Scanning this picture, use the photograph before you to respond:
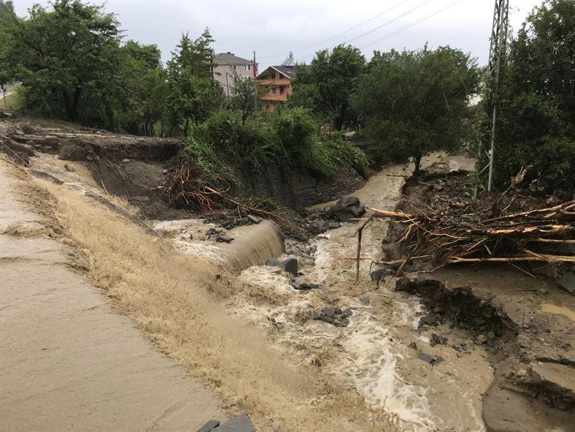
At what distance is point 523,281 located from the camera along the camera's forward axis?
27.3ft

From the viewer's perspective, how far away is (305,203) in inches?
804

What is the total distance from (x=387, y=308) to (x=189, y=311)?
214 inches

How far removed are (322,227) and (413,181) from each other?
6470 mm

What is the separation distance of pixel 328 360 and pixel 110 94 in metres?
20.0

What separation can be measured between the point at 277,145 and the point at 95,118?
38.1 ft

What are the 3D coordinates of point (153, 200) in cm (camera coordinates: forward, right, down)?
(1338, -522, -62)

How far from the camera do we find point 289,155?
1973cm

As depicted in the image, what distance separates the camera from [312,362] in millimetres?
6695

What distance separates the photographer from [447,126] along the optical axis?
779 inches

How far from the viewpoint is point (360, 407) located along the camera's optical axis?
5.58 m

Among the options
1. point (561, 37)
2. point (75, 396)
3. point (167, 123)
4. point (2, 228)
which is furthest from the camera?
point (167, 123)

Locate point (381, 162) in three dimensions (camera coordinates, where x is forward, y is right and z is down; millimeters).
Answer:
(29641, 8106, -4617)

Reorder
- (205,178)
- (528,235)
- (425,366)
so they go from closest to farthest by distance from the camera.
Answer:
(425,366) < (528,235) < (205,178)

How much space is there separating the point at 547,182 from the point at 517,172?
39.3 inches

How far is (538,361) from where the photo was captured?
605 centimetres

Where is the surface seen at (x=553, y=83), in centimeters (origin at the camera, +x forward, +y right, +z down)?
(1041, 804, -400)

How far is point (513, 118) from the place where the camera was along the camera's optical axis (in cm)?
1073

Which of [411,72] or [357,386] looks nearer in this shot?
[357,386]

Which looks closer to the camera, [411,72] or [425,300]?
[425,300]

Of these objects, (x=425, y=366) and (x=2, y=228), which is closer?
(x=2, y=228)

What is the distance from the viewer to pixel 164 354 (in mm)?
4109

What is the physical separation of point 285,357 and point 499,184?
971cm
